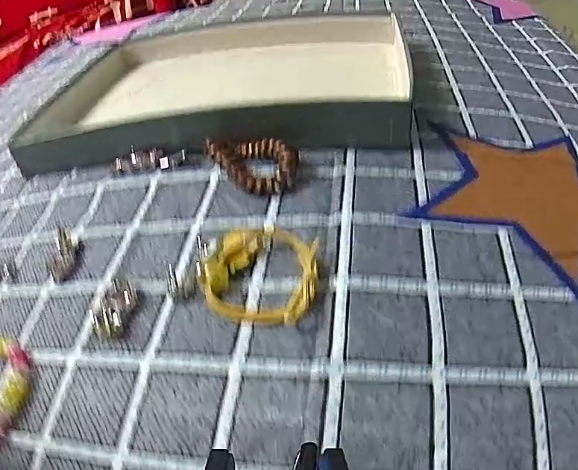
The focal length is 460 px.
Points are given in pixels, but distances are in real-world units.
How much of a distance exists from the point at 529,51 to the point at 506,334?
0.388 meters

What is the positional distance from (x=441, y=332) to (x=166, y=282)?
128mm

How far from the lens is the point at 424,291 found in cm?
19.3

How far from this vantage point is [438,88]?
34.2 cm

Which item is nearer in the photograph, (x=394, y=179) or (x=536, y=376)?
(x=536, y=376)

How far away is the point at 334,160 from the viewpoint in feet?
0.901

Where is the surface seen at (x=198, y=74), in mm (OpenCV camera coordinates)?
(-82, -155, 411)

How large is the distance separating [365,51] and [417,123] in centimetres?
14.7

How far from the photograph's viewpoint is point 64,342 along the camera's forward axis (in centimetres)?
19.8

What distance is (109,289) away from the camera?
21.6cm

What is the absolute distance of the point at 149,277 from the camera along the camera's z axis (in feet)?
0.727

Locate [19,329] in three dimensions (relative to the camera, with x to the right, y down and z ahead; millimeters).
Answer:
(-142, 43, 210)

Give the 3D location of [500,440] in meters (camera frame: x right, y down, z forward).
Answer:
(0.077, 0.069, 0.140)

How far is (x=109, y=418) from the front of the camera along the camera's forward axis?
0.165 meters

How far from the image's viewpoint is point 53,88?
50.6 centimetres

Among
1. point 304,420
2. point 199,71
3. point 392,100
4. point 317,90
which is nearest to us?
point 304,420

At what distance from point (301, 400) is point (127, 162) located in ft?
0.690

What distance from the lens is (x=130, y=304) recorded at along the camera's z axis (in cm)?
20.5

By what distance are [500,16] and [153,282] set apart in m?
0.564

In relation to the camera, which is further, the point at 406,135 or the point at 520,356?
the point at 406,135

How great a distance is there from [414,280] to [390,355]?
41mm

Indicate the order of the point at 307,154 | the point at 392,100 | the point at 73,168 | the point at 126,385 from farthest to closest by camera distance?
the point at 73,168 → the point at 307,154 → the point at 392,100 → the point at 126,385

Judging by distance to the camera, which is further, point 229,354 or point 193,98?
point 193,98
